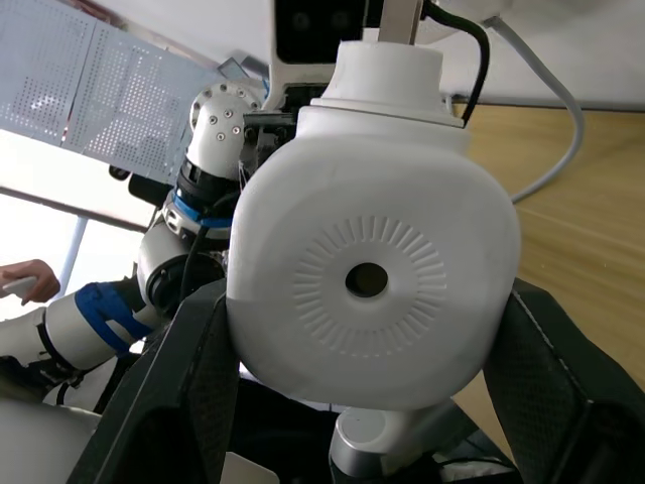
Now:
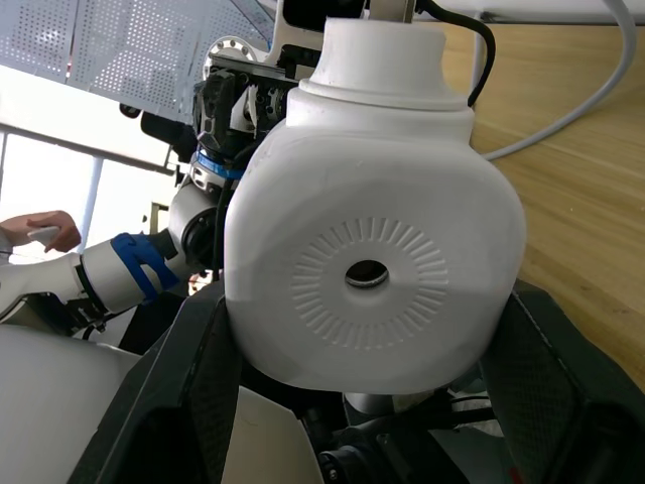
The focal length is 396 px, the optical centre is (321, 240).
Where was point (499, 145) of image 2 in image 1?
hidden
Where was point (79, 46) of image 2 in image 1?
[77, 113]
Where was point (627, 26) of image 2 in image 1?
[574, 109]
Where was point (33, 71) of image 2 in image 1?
[30, 134]
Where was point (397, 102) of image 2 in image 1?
moved
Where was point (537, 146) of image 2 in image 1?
hidden
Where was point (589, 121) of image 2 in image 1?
[552, 188]
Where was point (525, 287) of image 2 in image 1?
on the gripper
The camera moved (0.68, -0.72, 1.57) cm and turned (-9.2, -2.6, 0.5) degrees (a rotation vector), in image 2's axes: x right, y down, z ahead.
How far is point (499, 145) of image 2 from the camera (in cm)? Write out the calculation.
Same point in image 1: hidden, so can't triangulate
Depth ≈ 38.1 cm
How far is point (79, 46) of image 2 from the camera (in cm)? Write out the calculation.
Same point in image 1: (77, 113)
Lens distortion: small
With the camera's turn undone = (77, 113) rotated by (9.2, 2.6, -0.5) degrees = (85, 45)
Shift in x = 85 − 79 = 6 px, too small to triangulate
Depth ≈ 104.8 cm
